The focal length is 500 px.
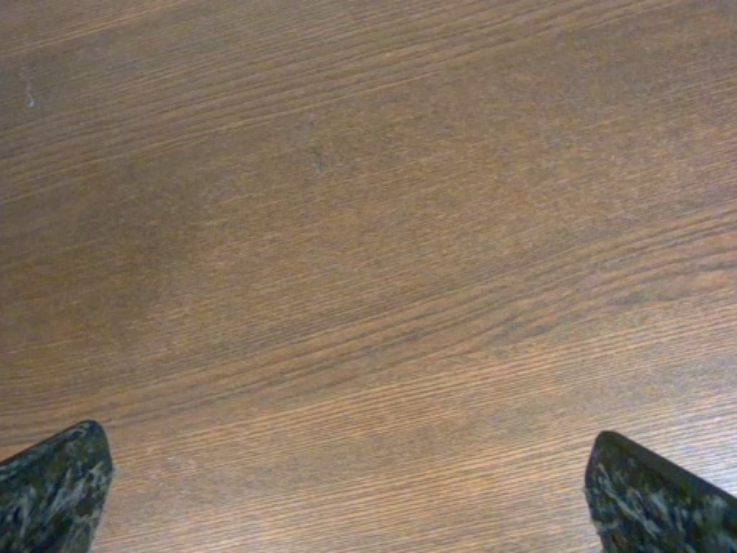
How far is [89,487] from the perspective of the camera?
3.37 inches

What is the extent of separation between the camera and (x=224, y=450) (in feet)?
0.928

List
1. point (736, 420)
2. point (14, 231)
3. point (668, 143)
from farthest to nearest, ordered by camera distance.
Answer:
point (14, 231) → point (668, 143) → point (736, 420)

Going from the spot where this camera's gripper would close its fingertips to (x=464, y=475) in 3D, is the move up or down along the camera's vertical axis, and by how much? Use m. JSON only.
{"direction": "down", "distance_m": 0.073}

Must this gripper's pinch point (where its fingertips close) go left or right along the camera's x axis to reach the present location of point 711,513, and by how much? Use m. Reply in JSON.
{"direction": "right", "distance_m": 0.049}

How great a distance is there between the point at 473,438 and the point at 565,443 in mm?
48

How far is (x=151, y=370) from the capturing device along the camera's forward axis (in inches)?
11.64

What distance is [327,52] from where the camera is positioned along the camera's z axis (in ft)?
1.048

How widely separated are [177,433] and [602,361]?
24.2 cm

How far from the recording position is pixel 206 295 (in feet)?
0.984

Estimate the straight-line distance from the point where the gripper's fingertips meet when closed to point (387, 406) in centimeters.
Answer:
18.7

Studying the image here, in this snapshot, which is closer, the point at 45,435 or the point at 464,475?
the point at 464,475

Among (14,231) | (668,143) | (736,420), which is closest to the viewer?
(736,420)

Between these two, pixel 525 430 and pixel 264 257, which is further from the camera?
pixel 264 257

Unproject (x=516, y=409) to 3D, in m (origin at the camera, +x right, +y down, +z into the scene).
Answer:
(0.080, 0.072, 0.270)

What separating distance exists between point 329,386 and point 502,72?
8.43 inches

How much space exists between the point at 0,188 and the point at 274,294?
208 mm

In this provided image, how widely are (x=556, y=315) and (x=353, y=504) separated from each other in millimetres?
152

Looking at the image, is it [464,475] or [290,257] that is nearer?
[464,475]

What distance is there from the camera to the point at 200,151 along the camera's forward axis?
1.041 feet

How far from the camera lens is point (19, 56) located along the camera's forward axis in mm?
346

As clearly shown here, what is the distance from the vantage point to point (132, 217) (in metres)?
0.314

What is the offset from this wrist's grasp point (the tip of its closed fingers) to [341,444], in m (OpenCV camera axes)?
(-0.012, 0.060, 0.181)

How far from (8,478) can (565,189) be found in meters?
0.285

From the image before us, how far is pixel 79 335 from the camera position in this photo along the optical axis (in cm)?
30.5

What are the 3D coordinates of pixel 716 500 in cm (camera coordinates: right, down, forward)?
(4.8, 3.1, 6.9)

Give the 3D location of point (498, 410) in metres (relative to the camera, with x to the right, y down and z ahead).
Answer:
(0.070, 0.073, 0.271)
